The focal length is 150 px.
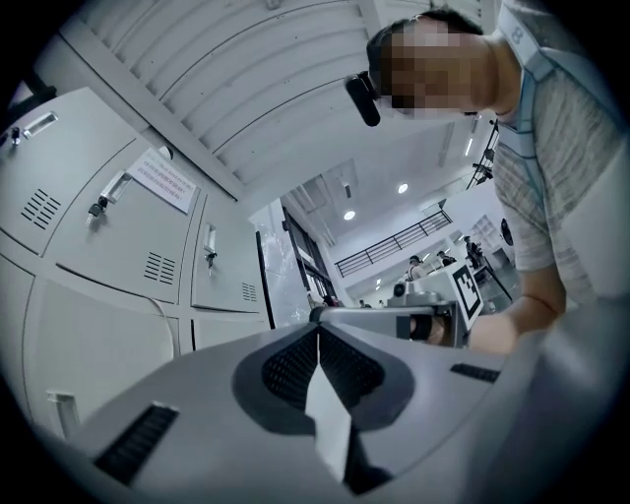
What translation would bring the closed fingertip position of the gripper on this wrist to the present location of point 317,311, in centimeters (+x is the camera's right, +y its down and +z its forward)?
(-0.7, -0.4, 0.8)

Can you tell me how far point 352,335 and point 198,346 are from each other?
1.170 ft

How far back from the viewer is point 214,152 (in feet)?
3.631

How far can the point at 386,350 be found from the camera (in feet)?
0.204

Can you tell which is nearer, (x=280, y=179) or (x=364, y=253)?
(x=280, y=179)

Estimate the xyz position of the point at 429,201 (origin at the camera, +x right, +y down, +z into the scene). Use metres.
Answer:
(5.099, -2.269, 5.579)

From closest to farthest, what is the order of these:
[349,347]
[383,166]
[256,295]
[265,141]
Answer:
[349,347], [256,295], [265,141], [383,166]

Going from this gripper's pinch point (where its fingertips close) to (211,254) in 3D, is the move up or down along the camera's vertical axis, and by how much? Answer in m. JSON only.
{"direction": "up", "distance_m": 0.045}

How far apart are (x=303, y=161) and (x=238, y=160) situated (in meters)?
0.669

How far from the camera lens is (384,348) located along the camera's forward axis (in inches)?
2.54

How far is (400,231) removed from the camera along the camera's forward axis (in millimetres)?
5747

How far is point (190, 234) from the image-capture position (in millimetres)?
349

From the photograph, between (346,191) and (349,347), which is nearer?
(349,347)

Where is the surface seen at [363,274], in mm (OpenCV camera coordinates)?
(1907, 907, 5796)

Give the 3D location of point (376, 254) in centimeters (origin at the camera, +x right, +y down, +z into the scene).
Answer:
(246.0, 11.6, 583.7)

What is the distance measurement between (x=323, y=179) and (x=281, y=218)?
7.873 ft

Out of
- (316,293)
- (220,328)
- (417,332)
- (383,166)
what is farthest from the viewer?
(383,166)

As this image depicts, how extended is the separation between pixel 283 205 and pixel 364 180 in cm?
276.8

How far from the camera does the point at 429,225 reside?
17.882ft

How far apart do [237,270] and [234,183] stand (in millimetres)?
1318

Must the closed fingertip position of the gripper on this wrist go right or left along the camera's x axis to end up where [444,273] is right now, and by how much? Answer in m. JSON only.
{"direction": "right", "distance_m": 0.117}

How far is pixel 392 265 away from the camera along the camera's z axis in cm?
549.6

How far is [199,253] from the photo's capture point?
13.96 inches

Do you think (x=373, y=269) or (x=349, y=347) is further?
(x=373, y=269)

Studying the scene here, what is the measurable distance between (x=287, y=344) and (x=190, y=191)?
1.879ft

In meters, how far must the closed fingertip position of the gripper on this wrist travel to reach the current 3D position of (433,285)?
0.121

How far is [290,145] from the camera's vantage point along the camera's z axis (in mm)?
1316
